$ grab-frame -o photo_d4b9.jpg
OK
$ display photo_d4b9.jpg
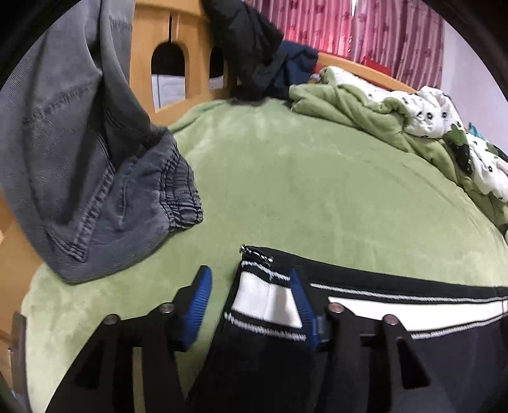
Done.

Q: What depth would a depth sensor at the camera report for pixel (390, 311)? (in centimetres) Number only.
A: 12.8
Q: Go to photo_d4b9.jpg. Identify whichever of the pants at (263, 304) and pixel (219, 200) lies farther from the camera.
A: pixel (219, 200)
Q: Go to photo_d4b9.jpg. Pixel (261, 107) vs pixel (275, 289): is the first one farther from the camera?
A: Yes
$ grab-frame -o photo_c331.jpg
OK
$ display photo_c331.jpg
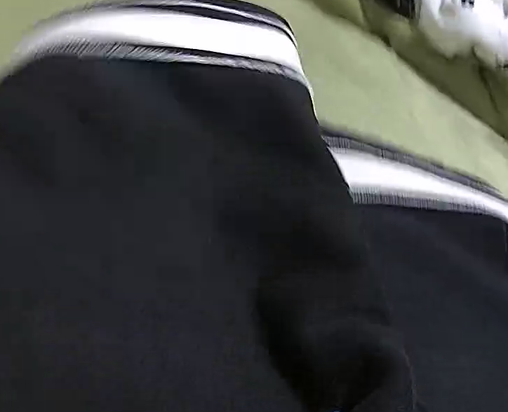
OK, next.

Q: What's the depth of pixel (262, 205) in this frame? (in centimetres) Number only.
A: 17.6
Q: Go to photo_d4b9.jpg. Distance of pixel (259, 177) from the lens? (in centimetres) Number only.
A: 27.2
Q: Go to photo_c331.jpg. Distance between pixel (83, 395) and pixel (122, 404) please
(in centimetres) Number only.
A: 1.3
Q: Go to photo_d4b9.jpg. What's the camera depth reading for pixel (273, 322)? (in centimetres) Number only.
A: 11.5
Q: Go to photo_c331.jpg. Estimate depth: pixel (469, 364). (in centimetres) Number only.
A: 20.6
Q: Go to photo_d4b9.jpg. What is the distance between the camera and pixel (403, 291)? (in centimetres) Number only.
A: 13.6
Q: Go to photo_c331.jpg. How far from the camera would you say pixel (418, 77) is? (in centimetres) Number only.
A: 68.8
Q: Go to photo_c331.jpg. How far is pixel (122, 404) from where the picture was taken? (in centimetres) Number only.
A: 12.4
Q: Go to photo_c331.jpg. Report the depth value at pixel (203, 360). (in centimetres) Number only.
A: 14.2
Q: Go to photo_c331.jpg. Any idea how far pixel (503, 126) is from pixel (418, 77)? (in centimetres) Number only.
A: 21.2
